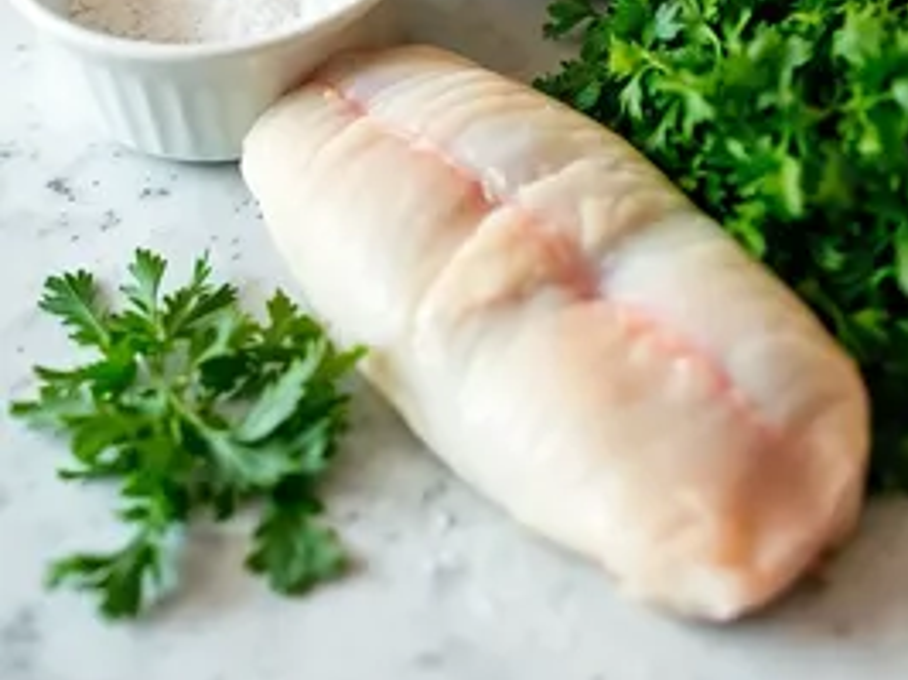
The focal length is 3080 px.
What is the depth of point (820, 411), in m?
0.576
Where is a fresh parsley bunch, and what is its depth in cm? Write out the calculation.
Pixel: (192, 425)
Edges: (83, 271), (291, 592)
Span in the image = √((291 - 83)² + (592 - 271)²) = 382 px
Actual span ≈ 7.3 cm
Depth = focal length × actual span / span in the image = 3080 × 7.3 / 382 = 58.9 cm
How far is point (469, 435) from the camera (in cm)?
58.1
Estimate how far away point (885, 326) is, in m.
0.594
